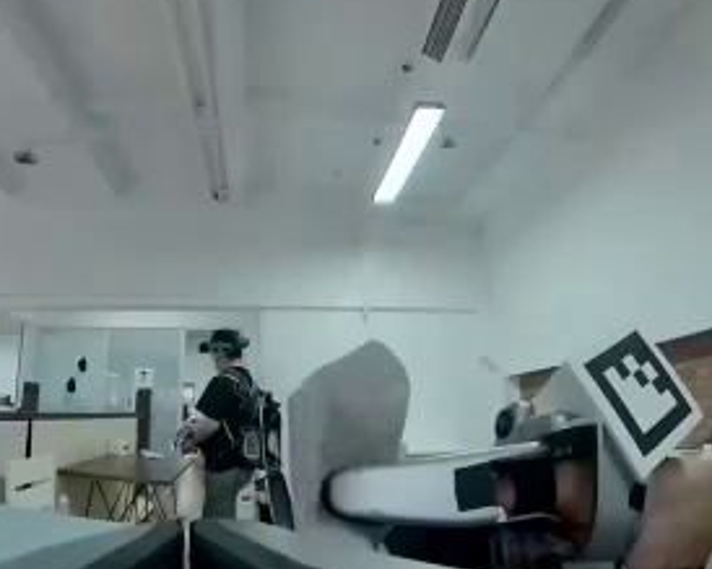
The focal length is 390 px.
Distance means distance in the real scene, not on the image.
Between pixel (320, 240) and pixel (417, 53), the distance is 221 centimetres.
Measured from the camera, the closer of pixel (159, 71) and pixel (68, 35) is pixel (68, 35).
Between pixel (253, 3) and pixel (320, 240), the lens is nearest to pixel (253, 3).
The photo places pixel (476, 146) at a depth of 388 centimetres.
